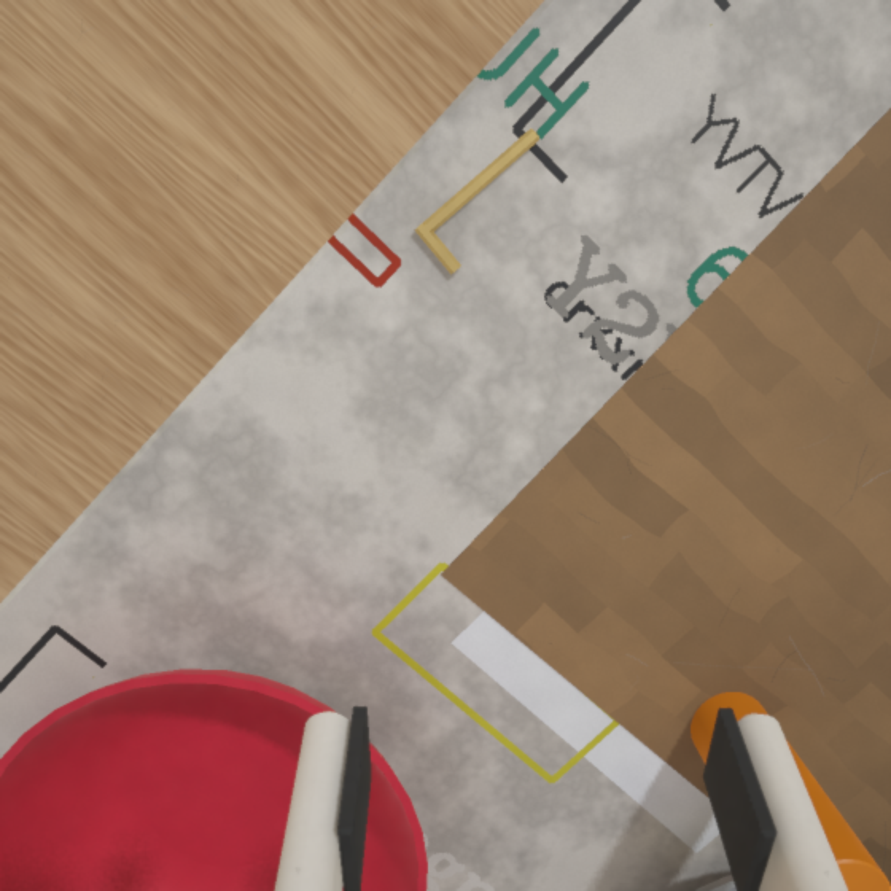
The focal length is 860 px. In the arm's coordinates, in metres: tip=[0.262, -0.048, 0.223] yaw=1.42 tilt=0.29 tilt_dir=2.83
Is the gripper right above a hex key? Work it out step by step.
Hex key: pixel (466, 196)
Going straight down, the gripper lands at: (460, 422)
Error right in the image ≈ 0.001 m
Error up in the image ≈ 0.072 m
Image right, in the arm's axes = (cos(yaw), sin(yaw)) = (cos(1.42), sin(1.42)) = (0.150, 0.989)
Image up, in the arm's axes = (-sin(yaw), cos(yaw)) = (-0.989, 0.150)
Move = error right × image right + error up × image up = 0.001 × (0.150, 0.989) + 0.072 × (-0.989, 0.150) = (-0.071, 0.012) m
Target = tip + move = (0.262, -0.048) + (-0.071, 0.012) = (0.191, -0.036) m
Length of the move = √((-0.071)² + 0.012²) = 0.072 m
Lined up (within 0.02 m)? 0.072 ≥ 0.02, so no
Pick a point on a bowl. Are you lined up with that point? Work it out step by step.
Bowl: pixel (178, 791)
Going straight down, the gripper lands at: (460, 422)
Error right in the image ≈ -0.101 m
Error up in the image ≈ -0.135 m
Image right, in the arm's axes = (cos(yaw), sin(yaw)) = (cos(1.42), sin(1.42)) = (0.150, 0.989)
Image up, in the arm's axes = (-sin(yaw), cos(yaw)) = (-0.989, 0.150)
Move = error right × image right + error up × image up = -0.101 × (0.150, 0.989) + (-0.135) × (-0.989, 0.150) = (0.118, -0.120) m
Target = tip + move = (0.262, -0.048) + (0.118, -0.120) = (0.380, -0.168) m
Length of the move = √(0.118² + (-0.120)²) = 0.168 m
Lined up (within 0.02 m)? 0.168 ≥ 0.02, so no
